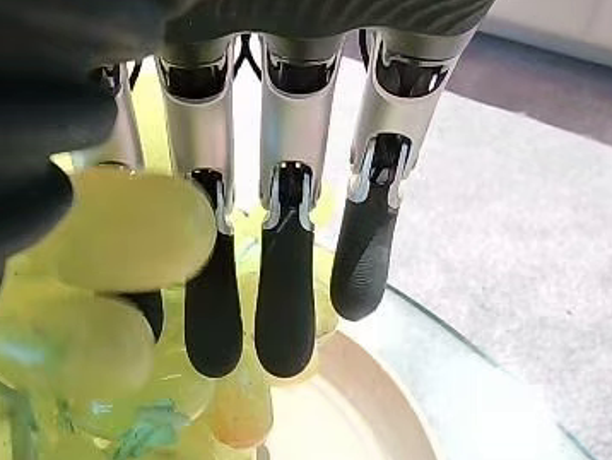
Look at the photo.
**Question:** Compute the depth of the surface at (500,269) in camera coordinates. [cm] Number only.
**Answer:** 84.5

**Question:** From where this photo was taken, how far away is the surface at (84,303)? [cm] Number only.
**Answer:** 11.3

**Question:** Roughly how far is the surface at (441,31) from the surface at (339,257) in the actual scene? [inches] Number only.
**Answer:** 2.4

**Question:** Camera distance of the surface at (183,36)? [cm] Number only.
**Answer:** 9.0

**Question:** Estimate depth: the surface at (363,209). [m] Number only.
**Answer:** 0.141

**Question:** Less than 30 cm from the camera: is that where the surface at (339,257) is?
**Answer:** yes

